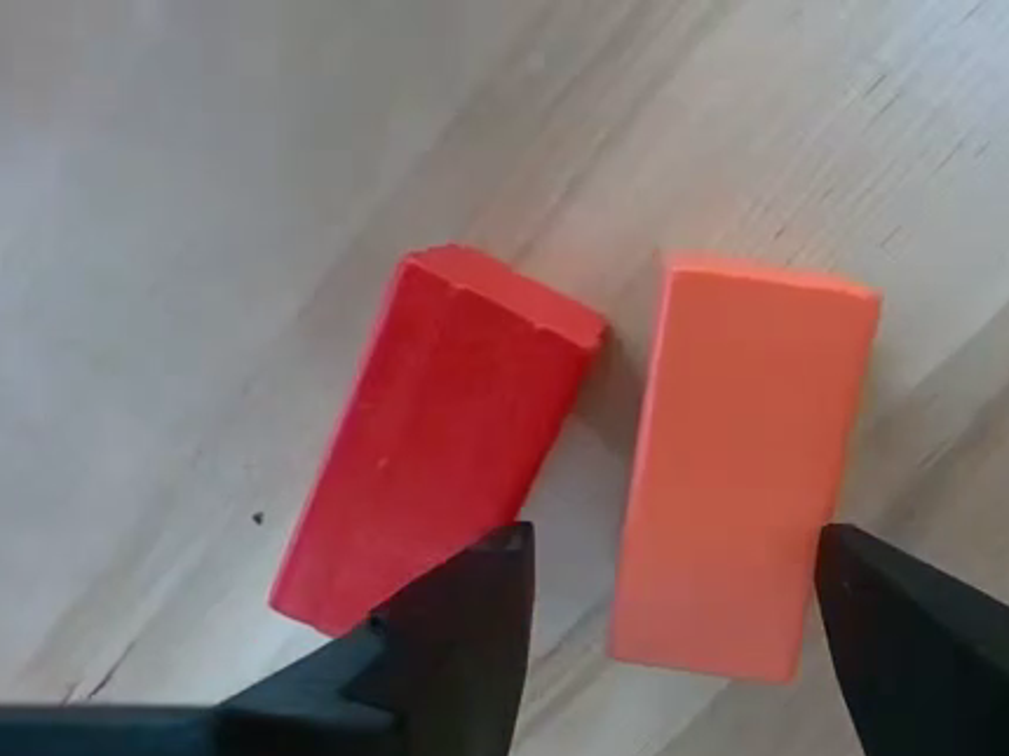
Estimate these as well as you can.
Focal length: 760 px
After an up-down flip of the picture, where would the red block @ (486, 341) sit relative to the salmon block @ (763, 329): left or right?
A) right B) left
Answer: B) left
In the camera image, which way should you not move to go from the red block @ (486, 341) toward the salmon block @ (763, 329), right or left?
A) left B) right
Answer: A) left
